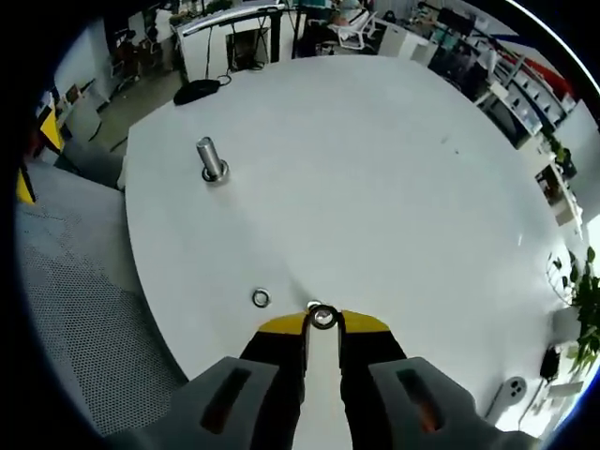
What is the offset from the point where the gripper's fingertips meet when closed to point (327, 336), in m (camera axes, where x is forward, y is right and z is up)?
(0.050, 0.003, -0.056)

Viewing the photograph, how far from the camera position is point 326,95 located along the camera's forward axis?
0.34 meters

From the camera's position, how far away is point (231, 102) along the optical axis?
0.30 m

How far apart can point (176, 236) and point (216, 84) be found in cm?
34.3

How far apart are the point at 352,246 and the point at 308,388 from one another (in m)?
0.17

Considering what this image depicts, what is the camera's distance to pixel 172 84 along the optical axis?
175.3cm

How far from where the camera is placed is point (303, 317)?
9.3cm

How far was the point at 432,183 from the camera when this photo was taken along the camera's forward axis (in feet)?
0.91

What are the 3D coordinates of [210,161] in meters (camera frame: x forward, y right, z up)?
(0.194, -0.116, 0.072)

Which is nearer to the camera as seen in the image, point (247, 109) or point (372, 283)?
point (372, 283)

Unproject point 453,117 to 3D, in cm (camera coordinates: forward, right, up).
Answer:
(40.5, 40.3, 31.1)

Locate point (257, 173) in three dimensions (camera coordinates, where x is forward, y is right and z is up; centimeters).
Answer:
(24.3, -7.2, 6.6)

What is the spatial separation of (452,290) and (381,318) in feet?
0.38

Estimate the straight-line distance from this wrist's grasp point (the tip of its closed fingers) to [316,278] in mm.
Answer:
73

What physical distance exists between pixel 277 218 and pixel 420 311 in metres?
0.20

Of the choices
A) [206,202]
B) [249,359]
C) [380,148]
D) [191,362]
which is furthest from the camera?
[380,148]

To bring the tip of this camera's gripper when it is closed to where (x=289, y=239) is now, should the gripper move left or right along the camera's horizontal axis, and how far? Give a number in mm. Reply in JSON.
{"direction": "left", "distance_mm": 38}

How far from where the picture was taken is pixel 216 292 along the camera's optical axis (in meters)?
0.18

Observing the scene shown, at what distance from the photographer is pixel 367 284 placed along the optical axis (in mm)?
203

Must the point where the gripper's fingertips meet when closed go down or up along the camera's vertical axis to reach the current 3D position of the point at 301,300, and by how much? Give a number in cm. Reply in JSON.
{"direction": "down", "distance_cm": 2.0}

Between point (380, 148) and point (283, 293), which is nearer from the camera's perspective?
point (283, 293)

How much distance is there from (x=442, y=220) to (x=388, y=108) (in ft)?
0.87

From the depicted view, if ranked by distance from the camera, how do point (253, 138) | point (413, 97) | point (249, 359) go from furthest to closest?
1. point (413, 97)
2. point (253, 138)
3. point (249, 359)

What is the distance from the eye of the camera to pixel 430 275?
215 millimetres

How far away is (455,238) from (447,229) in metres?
0.02

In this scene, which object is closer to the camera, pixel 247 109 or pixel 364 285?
pixel 364 285

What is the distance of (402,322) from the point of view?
7.46 inches
